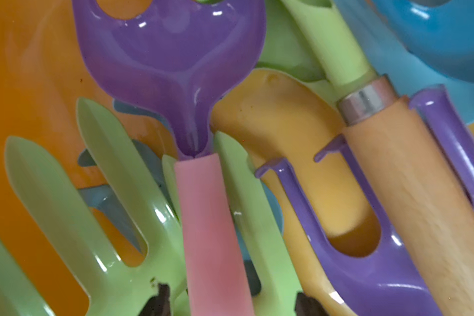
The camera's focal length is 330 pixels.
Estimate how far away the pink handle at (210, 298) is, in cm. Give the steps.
Real span ≈ 2.0 cm
Opposite edges: (189, 302), (249, 292)
Span in pixels = √((249 - 189)² + (302 - 292)²) = 61 px
Distance from the camera = focal length × real span / span in pixels = 330 × 2.0 / 61 = 10.8 cm
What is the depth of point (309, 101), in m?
0.143
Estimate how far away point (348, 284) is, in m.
0.134
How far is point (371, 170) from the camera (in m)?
0.108
